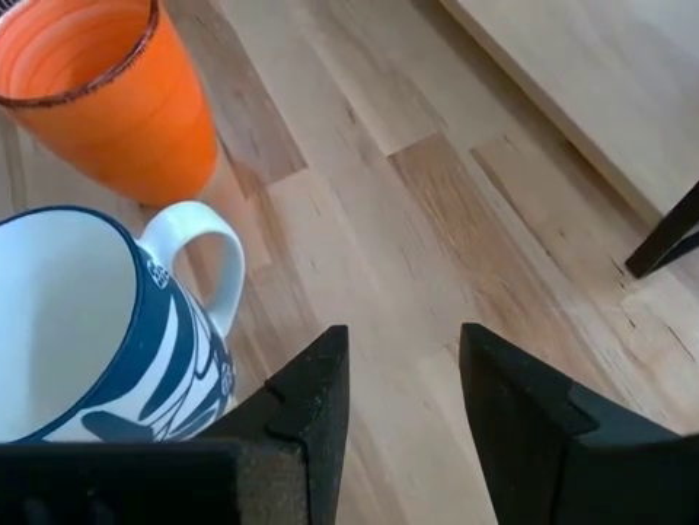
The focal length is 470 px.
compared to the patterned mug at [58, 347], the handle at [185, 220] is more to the right in this shot.
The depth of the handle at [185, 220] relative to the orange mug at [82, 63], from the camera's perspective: closer.
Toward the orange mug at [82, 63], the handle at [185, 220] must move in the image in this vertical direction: up.
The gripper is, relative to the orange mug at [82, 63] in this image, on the right.
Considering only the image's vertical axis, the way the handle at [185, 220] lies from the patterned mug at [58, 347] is up.
